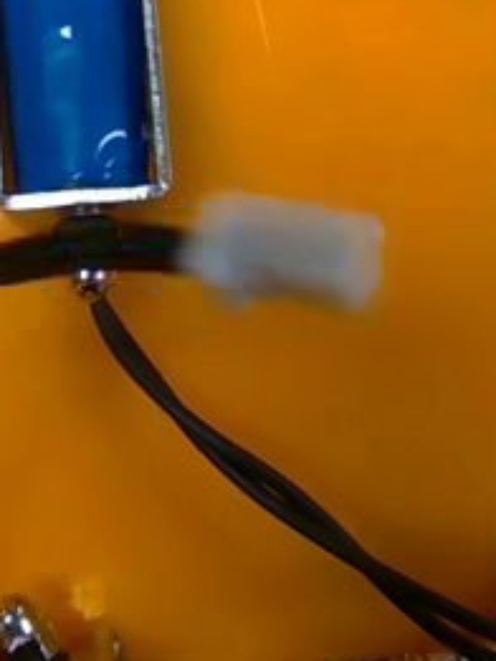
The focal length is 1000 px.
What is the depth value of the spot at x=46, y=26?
3.3 inches.

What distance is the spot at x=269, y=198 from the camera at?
4.0 inches.

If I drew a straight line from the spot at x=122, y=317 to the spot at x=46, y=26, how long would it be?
1.2 inches.

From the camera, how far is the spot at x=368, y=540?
4.2 inches.

